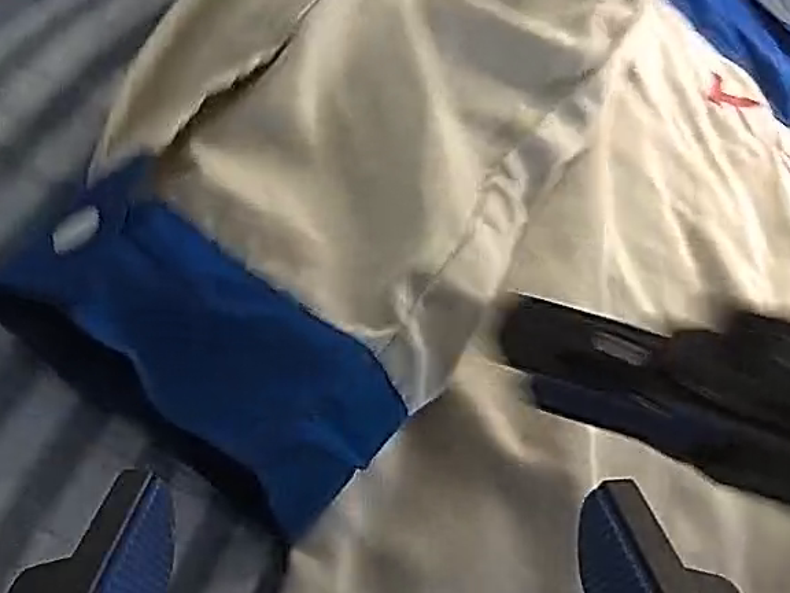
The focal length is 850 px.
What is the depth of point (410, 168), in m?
0.297
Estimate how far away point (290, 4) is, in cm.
31.7
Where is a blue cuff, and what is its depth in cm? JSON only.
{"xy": [239, 367], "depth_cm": 22.6}
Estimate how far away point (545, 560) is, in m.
0.259
